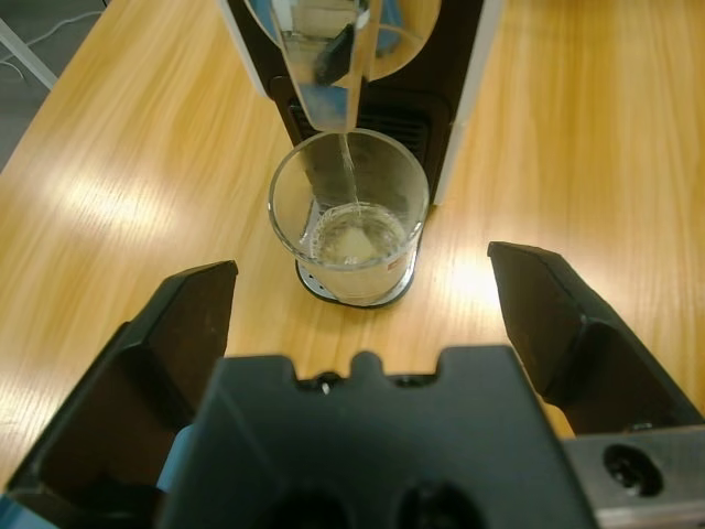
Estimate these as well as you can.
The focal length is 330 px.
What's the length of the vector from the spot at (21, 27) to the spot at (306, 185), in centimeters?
262.1 cm
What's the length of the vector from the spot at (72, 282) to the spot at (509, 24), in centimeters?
46.0 cm
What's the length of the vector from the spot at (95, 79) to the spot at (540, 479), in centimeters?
48.1 cm
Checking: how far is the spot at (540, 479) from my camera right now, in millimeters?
40 mm
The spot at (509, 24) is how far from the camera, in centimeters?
31.4 cm
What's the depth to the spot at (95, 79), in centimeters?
33.3 cm
